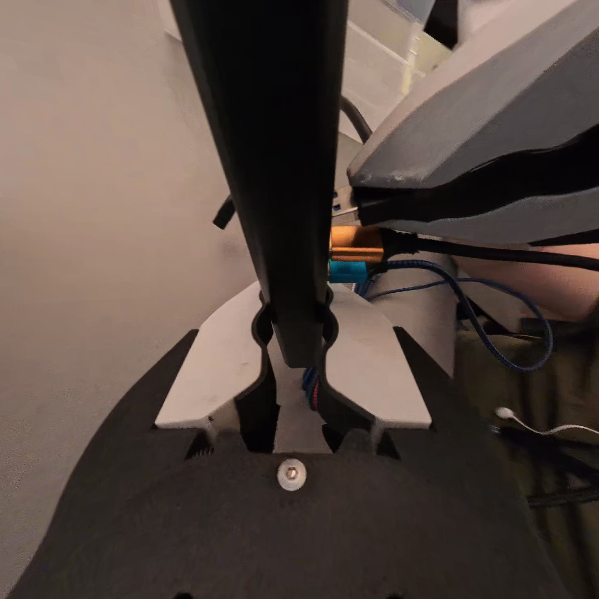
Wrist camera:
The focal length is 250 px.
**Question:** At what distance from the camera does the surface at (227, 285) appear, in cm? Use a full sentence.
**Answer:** In this image, the depth of the surface at (227, 285) is roughly 24.1 cm.

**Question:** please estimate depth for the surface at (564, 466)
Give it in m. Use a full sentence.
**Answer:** From where the picture was taken, the surface at (564, 466) is about 0.263 m away.

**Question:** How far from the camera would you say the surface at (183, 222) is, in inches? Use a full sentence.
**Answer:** The range from the camera to the surface at (183, 222) is 9.5 in.

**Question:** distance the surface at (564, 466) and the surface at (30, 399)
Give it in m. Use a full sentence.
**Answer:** Measured point to point, the surface at (564, 466) and the surface at (30, 399) are 0.487 m apart.

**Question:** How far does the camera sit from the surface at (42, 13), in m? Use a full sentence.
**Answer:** The range from the camera to the surface at (42, 13) is 0.241 m.

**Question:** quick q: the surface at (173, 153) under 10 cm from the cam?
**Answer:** no

